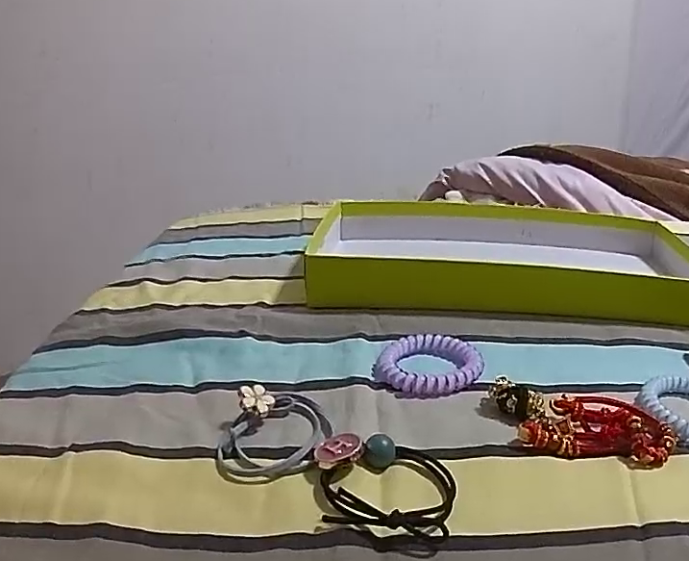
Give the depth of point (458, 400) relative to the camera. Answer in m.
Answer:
Approximately 0.272m.
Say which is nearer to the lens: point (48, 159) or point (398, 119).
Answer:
Point (48, 159).
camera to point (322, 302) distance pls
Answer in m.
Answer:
Approximately 0.377m.
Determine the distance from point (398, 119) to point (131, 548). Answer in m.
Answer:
Approximately 1.500m.
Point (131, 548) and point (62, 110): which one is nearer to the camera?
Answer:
Point (131, 548).
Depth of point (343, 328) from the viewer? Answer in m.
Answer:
Approximately 0.348m.
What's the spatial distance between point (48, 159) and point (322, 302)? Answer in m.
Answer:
Approximately 1.111m.
